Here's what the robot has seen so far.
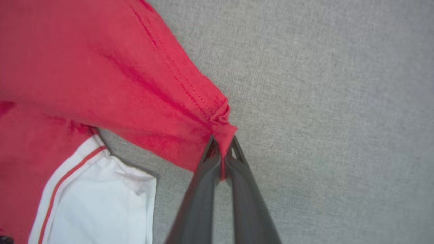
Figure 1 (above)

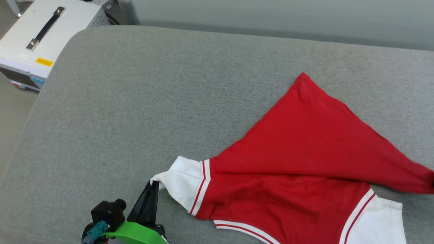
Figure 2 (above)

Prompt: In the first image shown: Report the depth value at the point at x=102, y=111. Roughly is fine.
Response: approximately 13 centimetres

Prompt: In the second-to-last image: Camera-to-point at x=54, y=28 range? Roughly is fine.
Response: approximately 13 centimetres

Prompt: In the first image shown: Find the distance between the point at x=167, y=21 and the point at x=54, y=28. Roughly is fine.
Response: approximately 9 centimetres

